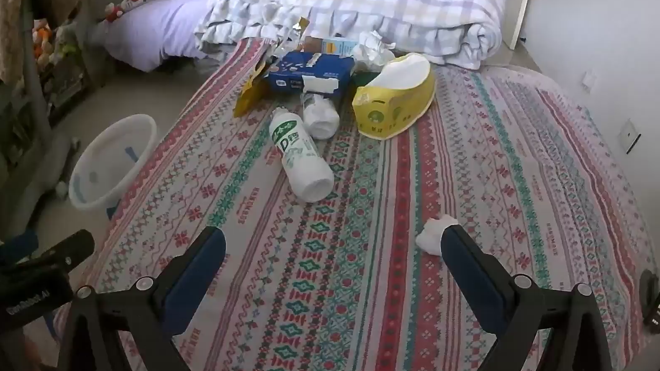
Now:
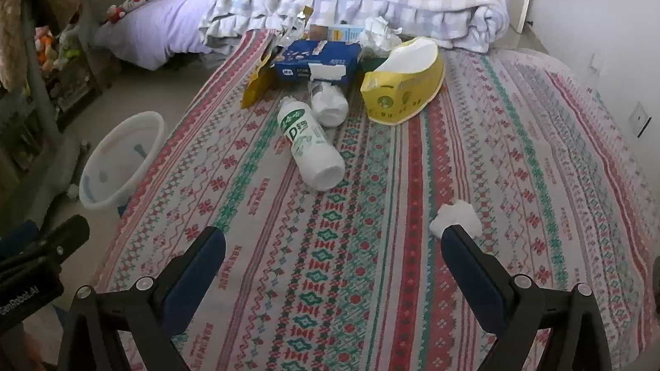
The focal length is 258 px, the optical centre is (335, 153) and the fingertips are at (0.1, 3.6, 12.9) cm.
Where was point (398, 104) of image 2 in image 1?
[388, 119]
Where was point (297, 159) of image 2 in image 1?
[287, 170]
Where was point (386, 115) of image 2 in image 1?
[376, 129]
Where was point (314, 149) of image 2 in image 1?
[304, 161]
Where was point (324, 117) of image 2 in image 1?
[315, 130]
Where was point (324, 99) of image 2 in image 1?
[316, 112]
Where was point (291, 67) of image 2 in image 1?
[285, 79]
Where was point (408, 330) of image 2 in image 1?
[393, 340]
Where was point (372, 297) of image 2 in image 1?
[358, 307]
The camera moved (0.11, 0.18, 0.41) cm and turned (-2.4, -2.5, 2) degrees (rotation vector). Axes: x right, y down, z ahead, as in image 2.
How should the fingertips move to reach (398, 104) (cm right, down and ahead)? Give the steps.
In image 1: (388, 119)
Lens distortion: small
With the camera's turn undone = (388, 119) rotated by (2.4, 2.5, -2) degrees = (399, 105)
Shift in x = 399 - 398 = 1 px, too small to triangulate
Depth by eye: about 26.2 cm
Right of the camera: about 6.6 cm
Down from the camera: about -5.1 cm
Offset = (right, down, depth) - fingertips = (6.6, -5.1, 26.2) - (0.1, 3.6, 12.9) = (6.5, -8.7, 13.3) cm
Would closing now pinch that exact spot? no
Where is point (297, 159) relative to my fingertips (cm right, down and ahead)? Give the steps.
In image 1: (287, 170)
Lens distortion: small
With the camera's turn undone = (287, 170) rotated by (2.4, 2.5, -2) degrees = (299, 161)
Shift in x = 299 - 297 = 2 px, too small to triangulate
Depth by eye: about 21.9 cm
Right of the camera = (x - centre x) * depth / focal length = (297 - 335) * 21.9 / 258 = -3.2 cm
Down from the camera = (y - centre y) * depth / focal length = (159 - 153) * 21.9 / 258 = 0.5 cm
Offset = (right, down, depth) - fingertips = (-3.2, 0.5, 21.9) - (0.1, 3.6, 12.9) = (-3.3, -3.1, 9.0) cm
Would closing now pinch that exact spot? no
